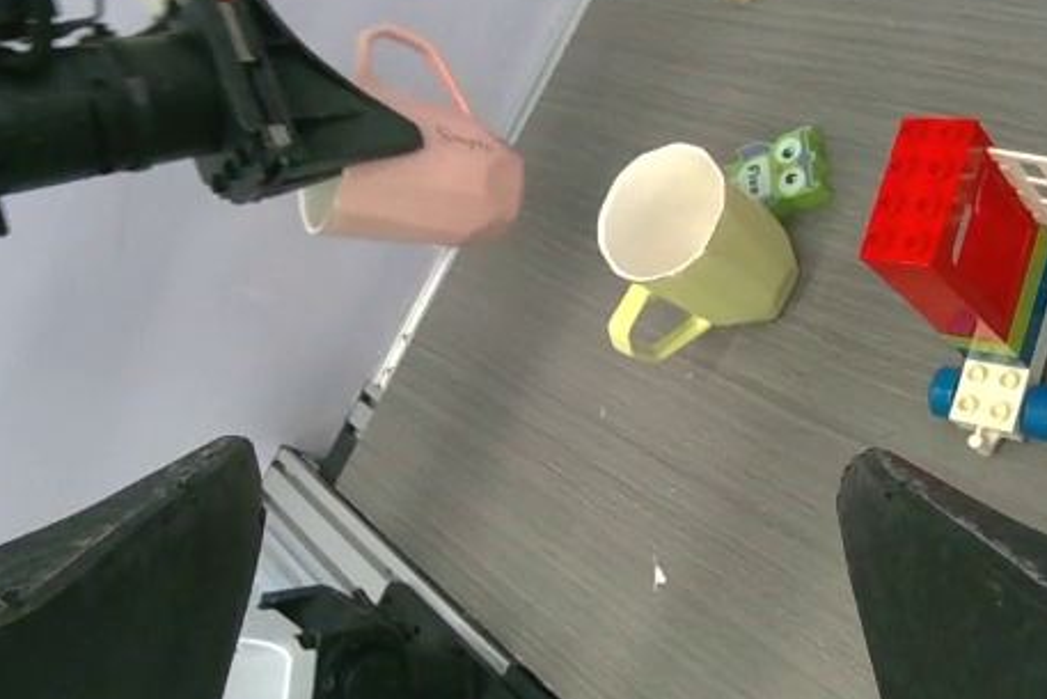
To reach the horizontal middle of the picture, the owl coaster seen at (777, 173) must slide left.
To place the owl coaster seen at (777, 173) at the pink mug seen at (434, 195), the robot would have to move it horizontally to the left in the image.
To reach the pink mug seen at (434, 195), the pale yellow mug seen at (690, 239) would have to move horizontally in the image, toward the left.
